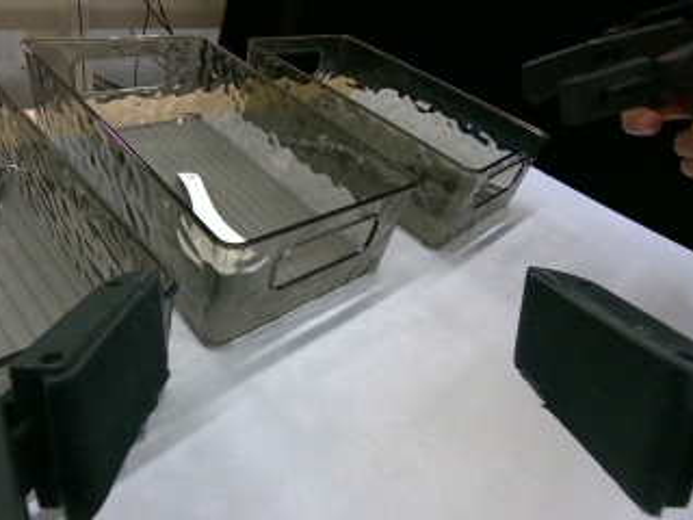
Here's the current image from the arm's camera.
Please determine how far apart the spot at pixel (176, 170) and the spot at pixel (243, 230) are.
[A] 1.5 in [B] 3.5 in [C] 2.3 in
-> B
Please determine how far apart the spot at pixel (256, 48) and the spot at pixel (50, 430) are.
[A] 17.7 in [B] 11.4 in [C] 27.4 in
-> A
Please determine how far apart the spot at pixel (293, 27) and the spot at pixel (187, 37) are.
[A] 53.5 in [B] 34.2 in
-> B
Is it the case that the spot at pixel (265, 375) lies farther from the camera than the spot at pixel (176, 170)?
[A] Yes [B] No
-> B
Which has the larger depth value, the spot at pixel (293, 27) or the spot at pixel (256, 48)?
[A] the spot at pixel (293, 27) [B] the spot at pixel (256, 48)
-> A
Which of the two, the spot at pixel (50, 430) or the spot at pixel (243, 230), is further from the camera?
[A] the spot at pixel (50, 430) [B] the spot at pixel (243, 230)
-> B
Checking: how far is the spot at pixel (187, 37) from my camera right now?
[A] 15.7 in [B] 28.7 in
-> A
